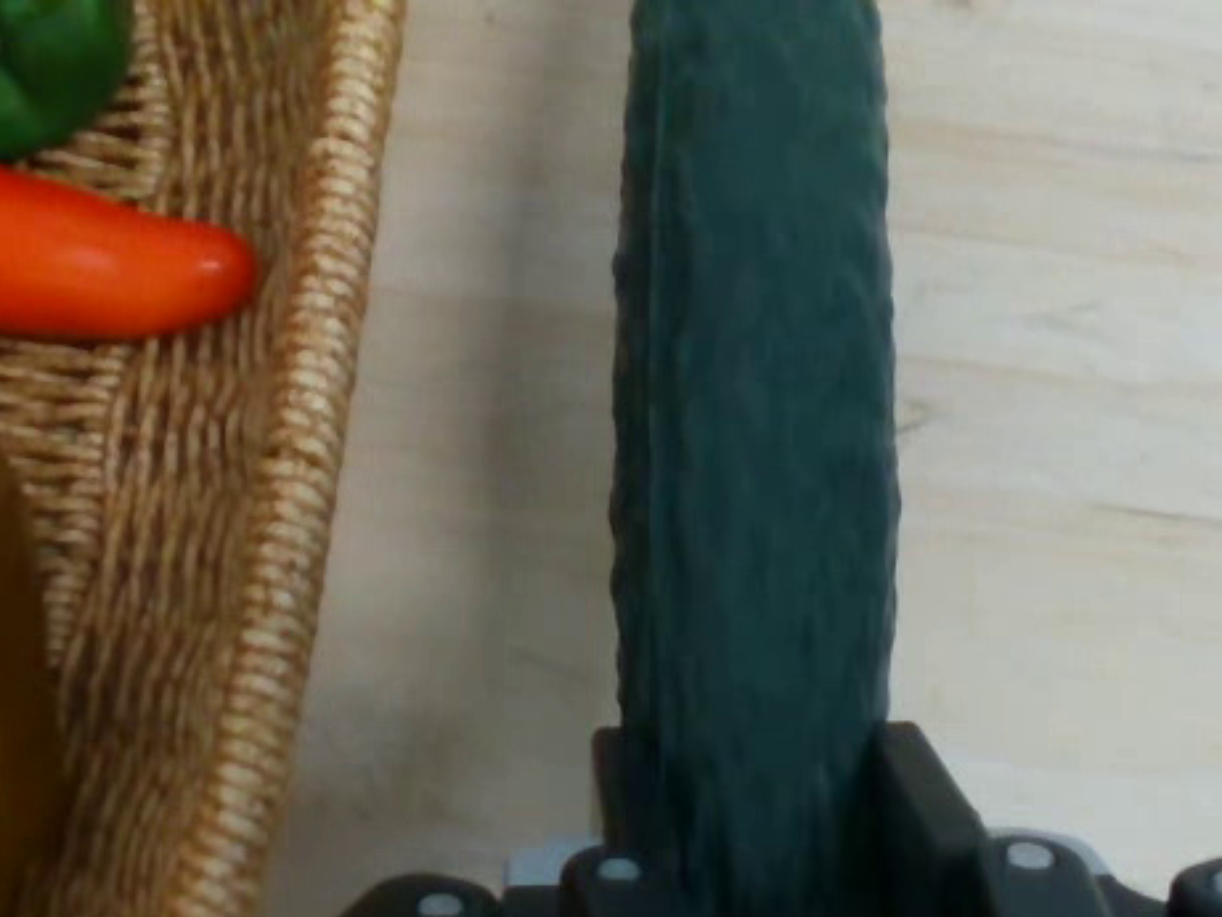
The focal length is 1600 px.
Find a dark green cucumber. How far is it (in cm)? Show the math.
Position in the image: (756, 504)
Endpoints: (616, 530), (894, 530)
Size in pixels = 894 - 616 = 278 px
True size ≈ 3.3 cm
Distance = focal length · true size / size in pixels = 1600 · 3.3 / 278 = 19.0 cm
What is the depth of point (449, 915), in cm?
14.4
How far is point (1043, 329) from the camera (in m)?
0.300
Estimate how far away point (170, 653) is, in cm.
26.4
